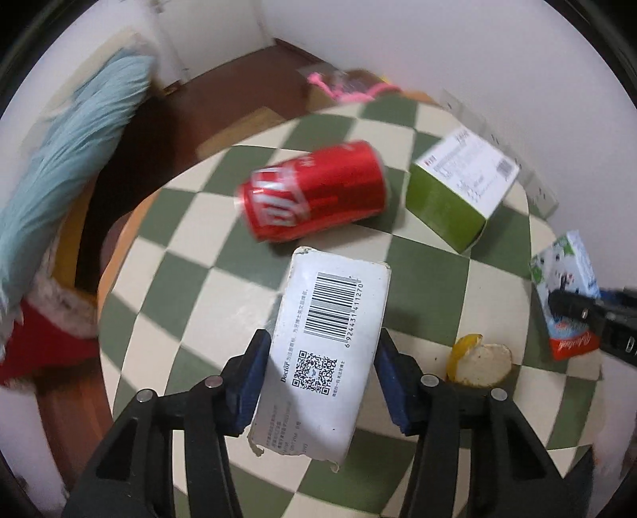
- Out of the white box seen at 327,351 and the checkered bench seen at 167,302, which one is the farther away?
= checkered bench
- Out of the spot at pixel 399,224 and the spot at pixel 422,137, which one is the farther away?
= spot at pixel 422,137
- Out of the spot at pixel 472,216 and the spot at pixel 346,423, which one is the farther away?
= spot at pixel 472,216
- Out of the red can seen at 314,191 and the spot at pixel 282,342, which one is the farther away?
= red can seen at 314,191
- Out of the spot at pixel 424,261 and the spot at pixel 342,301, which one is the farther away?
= spot at pixel 424,261
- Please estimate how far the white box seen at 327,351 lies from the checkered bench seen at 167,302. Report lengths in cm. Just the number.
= 21.7
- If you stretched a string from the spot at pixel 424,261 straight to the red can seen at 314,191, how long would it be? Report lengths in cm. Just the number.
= 12.0
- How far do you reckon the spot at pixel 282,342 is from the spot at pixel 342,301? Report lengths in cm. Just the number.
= 3.2
